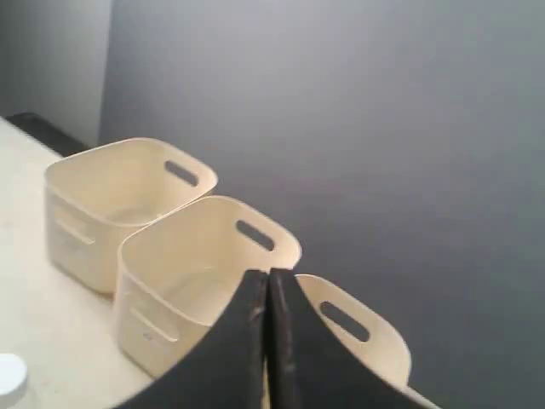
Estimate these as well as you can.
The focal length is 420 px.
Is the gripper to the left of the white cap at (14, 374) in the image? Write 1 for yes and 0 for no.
0
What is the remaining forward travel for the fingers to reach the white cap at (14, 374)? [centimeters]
16.4 centimeters
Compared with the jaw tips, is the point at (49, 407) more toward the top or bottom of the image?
bottom
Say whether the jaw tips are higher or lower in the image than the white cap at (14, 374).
higher
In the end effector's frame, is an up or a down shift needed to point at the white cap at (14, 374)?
down
